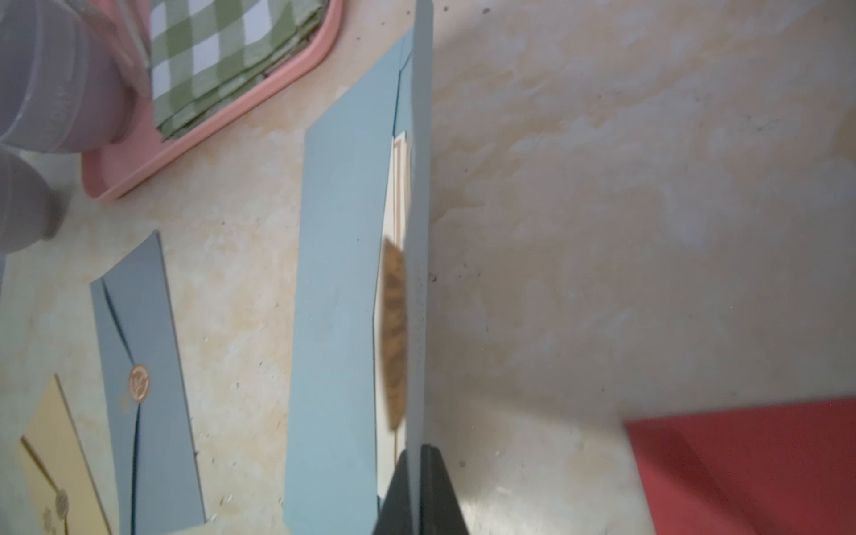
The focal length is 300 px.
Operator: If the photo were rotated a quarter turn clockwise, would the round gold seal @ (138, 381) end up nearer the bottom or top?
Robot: top
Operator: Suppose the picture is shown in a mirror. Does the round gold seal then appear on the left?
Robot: no
